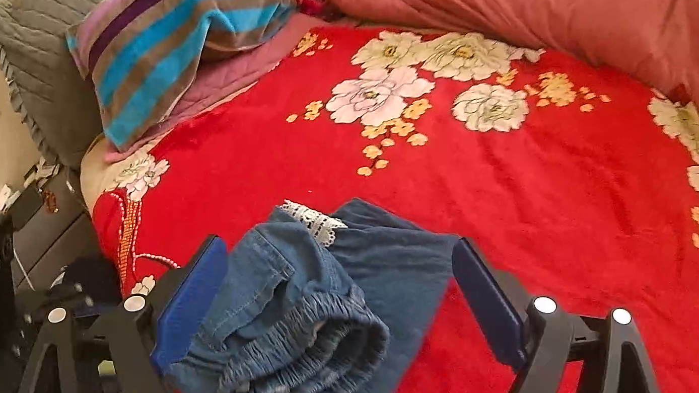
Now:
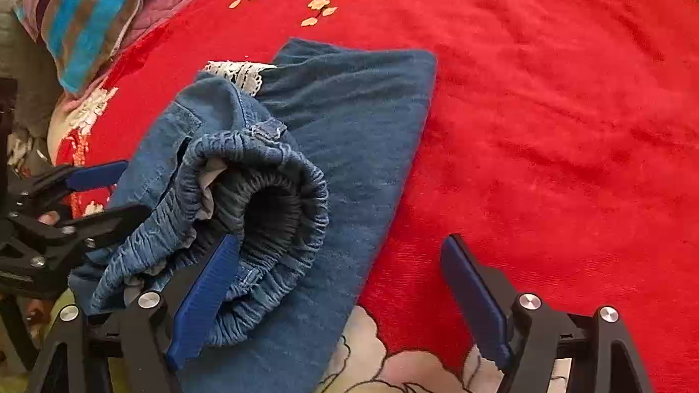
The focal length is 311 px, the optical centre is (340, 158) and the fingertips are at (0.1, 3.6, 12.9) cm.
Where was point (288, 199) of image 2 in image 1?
[360, 335]
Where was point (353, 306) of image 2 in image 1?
out of view
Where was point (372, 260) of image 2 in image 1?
[405, 373]
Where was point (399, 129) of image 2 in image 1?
[432, 297]
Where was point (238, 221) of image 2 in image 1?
[331, 349]
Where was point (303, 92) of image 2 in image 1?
[366, 253]
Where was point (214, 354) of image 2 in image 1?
out of view
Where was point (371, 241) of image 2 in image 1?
[406, 363]
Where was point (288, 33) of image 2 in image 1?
[346, 179]
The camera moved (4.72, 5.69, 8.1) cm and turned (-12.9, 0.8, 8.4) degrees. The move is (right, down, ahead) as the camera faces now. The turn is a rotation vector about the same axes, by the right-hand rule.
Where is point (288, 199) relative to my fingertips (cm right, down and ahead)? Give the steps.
Match in image 1: (360, 335)
Lens distortion: too large to triangulate
Depth by eye ≈ 11.6 cm
Right of the camera = (x - centre x) · depth / focal length = (288 - 340) · 11.6 / 311 = -1.9 cm
Down from the camera = (y - centre y) · depth / focal length = (199 - 158) · 11.6 / 311 = 1.5 cm
Offset = (right, down, depth) - fingertips = (-1.9, 1.5, 11.6) - (0.1, 3.6, 12.9) = (-2.0, -2.1, -1.3) cm
If I closed now, would that point be between the fingertips? no
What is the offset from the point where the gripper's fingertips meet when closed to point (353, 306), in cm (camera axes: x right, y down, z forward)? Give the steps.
Match in image 1: out of view, so can't triangulate
Depth by eye ≈ 11.2 cm
Right of the camera ≈ 0.5 cm
Down from the camera ≈ 5.8 cm
Offset = (right, down, depth) - fingertips = (0.5, 5.8, 11.2) - (0.1, 3.6, 12.9) = (0.4, 2.2, -1.7) cm
If I closed now, would that point be between the fingertips? maybe
